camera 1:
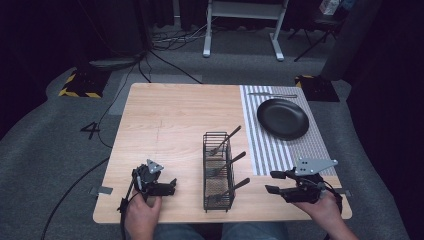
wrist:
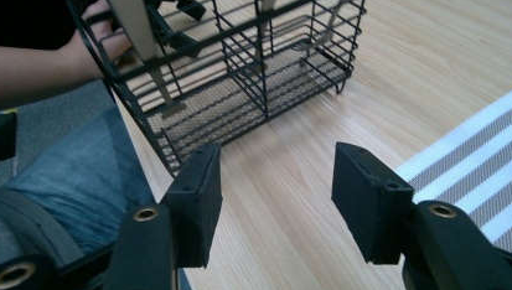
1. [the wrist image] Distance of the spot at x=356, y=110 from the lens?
282 mm.
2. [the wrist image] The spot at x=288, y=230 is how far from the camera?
217 mm.
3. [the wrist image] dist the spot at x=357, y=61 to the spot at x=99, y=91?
1363 mm.
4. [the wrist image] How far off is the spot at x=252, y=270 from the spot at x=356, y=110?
187 mm.
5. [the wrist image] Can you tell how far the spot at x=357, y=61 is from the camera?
326 mm.
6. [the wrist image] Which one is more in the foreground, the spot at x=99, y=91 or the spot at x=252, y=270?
The spot at x=252, y=270.
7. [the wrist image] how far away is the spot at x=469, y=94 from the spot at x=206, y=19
360 mm.
